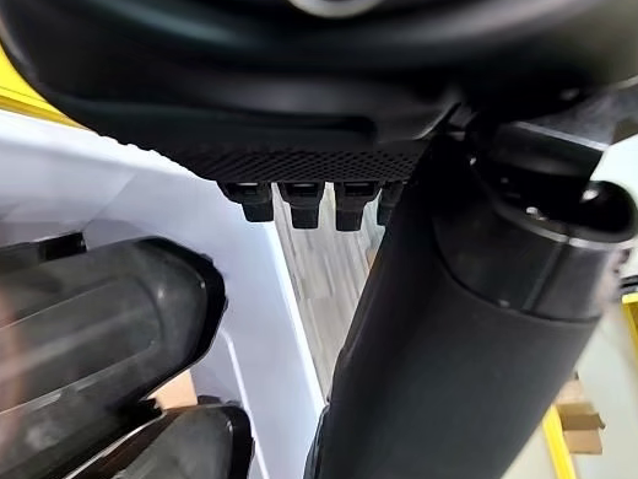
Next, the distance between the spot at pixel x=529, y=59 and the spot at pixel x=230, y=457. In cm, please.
~39.5 cm

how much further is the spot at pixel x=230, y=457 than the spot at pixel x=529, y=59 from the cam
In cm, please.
~30.5 cm

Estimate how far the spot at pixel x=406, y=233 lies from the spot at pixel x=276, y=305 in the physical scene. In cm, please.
~33.2 cm

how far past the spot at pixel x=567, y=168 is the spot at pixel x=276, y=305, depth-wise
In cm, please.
~32.6 cm

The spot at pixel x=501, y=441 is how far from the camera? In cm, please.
~6.3 cm

